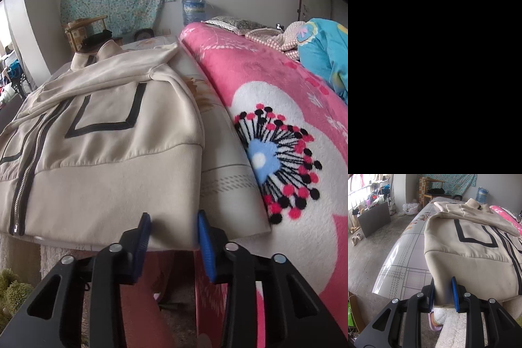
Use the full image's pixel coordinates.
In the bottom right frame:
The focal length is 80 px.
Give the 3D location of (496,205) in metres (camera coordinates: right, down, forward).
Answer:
(1.587, -1.489, 1.347)

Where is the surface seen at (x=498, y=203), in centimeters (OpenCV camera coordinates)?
(163.9, -154.3, 127.0)

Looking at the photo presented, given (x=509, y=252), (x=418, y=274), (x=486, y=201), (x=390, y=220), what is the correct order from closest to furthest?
(x=418, y=274), (x=509, y=252), (x=390, y=220), (x=486, y=201)

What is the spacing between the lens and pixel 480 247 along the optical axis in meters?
0.168

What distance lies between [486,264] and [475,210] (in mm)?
347

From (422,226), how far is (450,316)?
24.7 cm

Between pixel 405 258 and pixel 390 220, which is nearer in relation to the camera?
pixel 405 258

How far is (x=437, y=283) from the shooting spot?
0.343 feet

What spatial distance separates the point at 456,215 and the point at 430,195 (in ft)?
3.885

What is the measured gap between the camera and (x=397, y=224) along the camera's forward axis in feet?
3.778

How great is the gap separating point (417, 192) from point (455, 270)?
2.075 m

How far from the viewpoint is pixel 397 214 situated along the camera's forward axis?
143.3 centimetres

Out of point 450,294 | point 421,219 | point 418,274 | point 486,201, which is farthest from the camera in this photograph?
point 486,201

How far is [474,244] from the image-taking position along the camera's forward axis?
0.569 ft

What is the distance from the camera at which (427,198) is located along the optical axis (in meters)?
1.375

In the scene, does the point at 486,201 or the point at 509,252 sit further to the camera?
the point at 486,201

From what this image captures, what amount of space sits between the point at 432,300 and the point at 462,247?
0.124 m

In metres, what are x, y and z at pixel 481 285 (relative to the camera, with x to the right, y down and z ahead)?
(0.078, 0.042, 0.118)

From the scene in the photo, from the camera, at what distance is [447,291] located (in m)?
0.103

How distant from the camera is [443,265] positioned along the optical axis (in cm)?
12.7

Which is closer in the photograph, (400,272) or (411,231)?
(400,272)

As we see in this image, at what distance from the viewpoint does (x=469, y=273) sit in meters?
0.129

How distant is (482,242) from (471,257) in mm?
76
